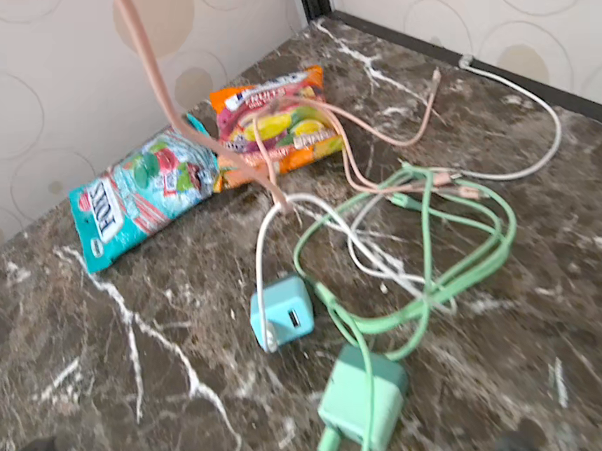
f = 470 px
I'm wondering whether the green charger at pixel (357, 400) is less wide than 70mm. Yes
Tell me the distance from the viewpoint to the green charger at pixel (357, 400). (in mm) Answer in a sentence. The z-distance from the camera to the green charger at pixel (357, 400) is 276mm.
How far should the jaws open to grab the blue charger at pixel (282, 311)? (in mm) Answer in a sentence. From the image, the width of the blue charger at pixel (282, 311) is estimated at 46mm.
Report the depth value at the blue charger at pixel (282, 311). (in mm) Answer in a sentence. The blue charger at pixel (282, 311) lies at roughly 334mm from the camera.
